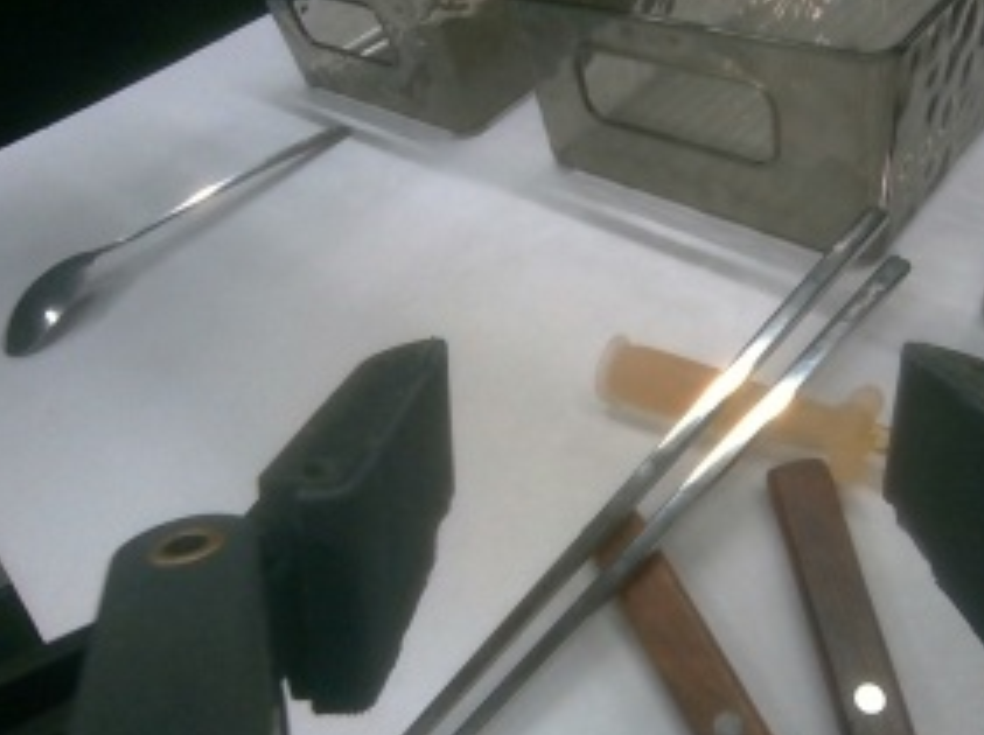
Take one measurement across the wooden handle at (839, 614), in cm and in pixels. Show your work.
True span ≈ 1.2 cm
Edge pixels: (815, 622), (868, 606)
Span in pixels = sqrt((868 - 815)^2 + (622 - 606)^2) = 55 px
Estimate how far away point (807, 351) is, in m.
0.21
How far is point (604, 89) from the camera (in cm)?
27.9
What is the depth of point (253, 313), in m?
0.30
